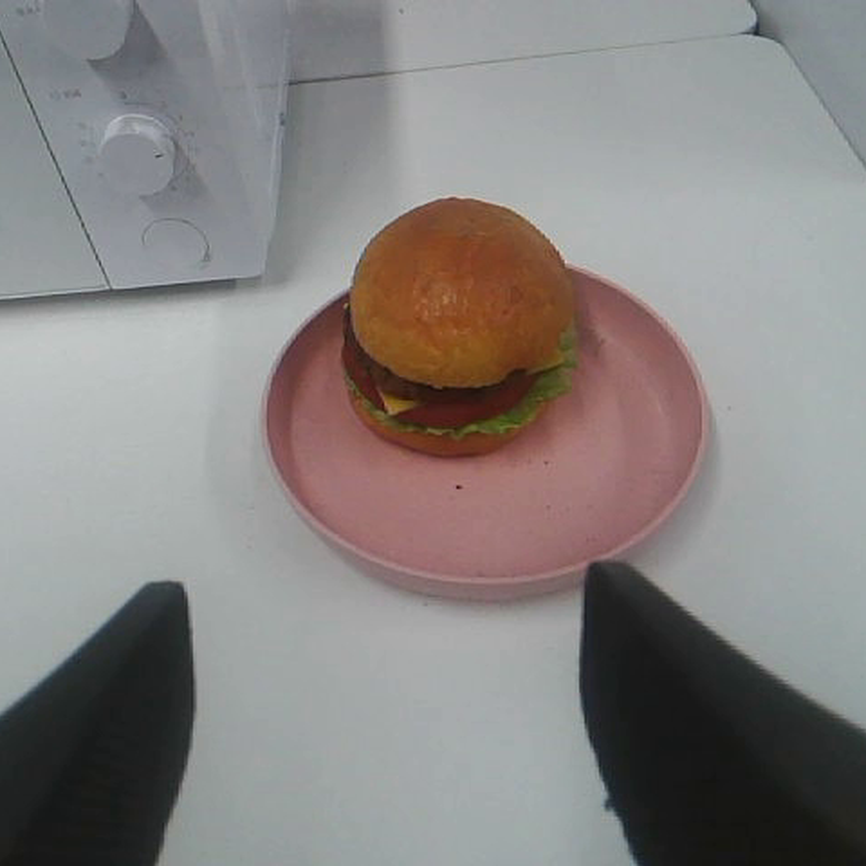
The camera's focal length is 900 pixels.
Operator: How far should the end effector advance along its axis to be level with the white microwave near column 9, row 143 (m)?
Robot: 0.379 m
Operator: How much more must the gripper move forward for its fingers to be level with the pink round plate near column 549, row 507 (m)?
Robot: 0.267 m
Operator: Operator check: the burger near column 457, row 323 left or right of TCP?
Robot: Right
Operator: Figure out whether the white microwave near column 9, row 143 lies left or right of the hand.
Robot: Left
Operator: Determine the left-right offset of the pink round plate near column 549, row 507 from the fingertips. In m, please.
Robot: Right 0.082 m
Operator: I need the approach-axis distance from the fingertips to the burger near column 457, row 323. In m, please.
Robot: 0.267 m
